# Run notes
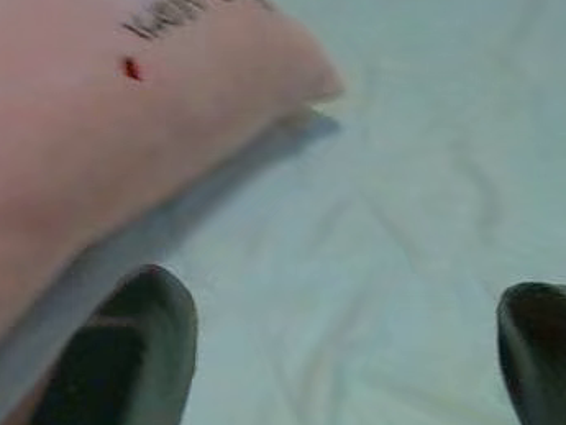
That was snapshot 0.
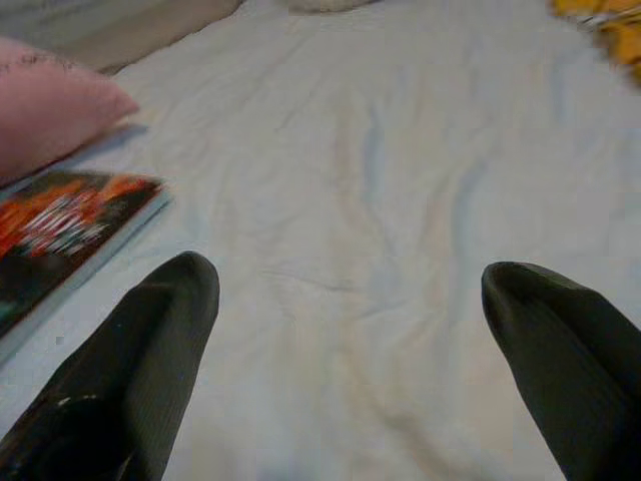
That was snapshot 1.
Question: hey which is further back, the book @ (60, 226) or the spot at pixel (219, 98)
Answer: spot at pixel (219, 98)

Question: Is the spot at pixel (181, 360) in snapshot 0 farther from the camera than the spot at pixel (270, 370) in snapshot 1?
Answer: No

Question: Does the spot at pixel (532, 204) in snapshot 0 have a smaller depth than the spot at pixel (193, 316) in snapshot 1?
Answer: No

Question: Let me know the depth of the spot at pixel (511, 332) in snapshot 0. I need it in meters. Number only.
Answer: 0.097

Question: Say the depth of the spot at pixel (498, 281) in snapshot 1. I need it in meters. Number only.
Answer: 0.095

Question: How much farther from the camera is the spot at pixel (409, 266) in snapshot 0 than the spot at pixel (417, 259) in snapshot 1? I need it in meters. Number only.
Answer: 0.064

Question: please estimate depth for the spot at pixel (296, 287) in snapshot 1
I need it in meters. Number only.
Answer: 0.268

